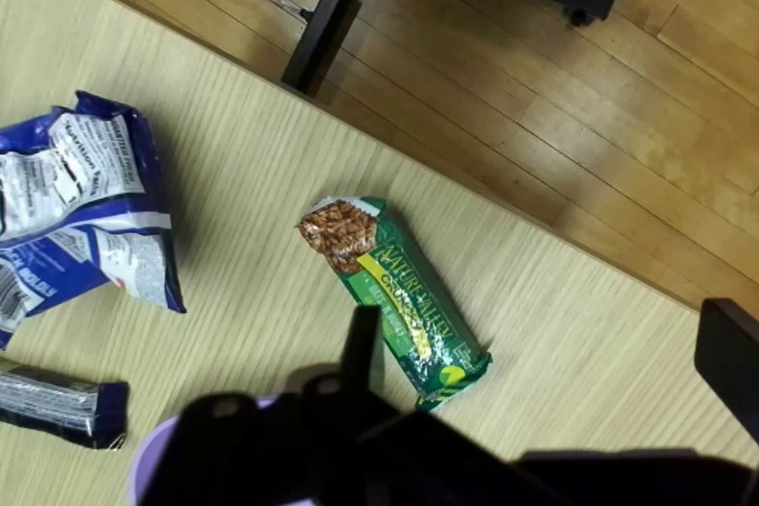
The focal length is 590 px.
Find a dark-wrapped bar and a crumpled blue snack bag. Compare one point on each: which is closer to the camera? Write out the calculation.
Dark-wrapped bar: pixel (25, 390), depth ≈ 35.8 cm
Crumpled blue snack bag: pixel (41, 209), depth ≈ 30.5 cm
Comparison: 30.5 < 35.8
Closer: crumpled blue snack bag
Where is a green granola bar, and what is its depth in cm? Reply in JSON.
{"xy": [406, 302], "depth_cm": 31.5}
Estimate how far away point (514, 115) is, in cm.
101.1
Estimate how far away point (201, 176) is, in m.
0.34
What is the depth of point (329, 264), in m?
0.32
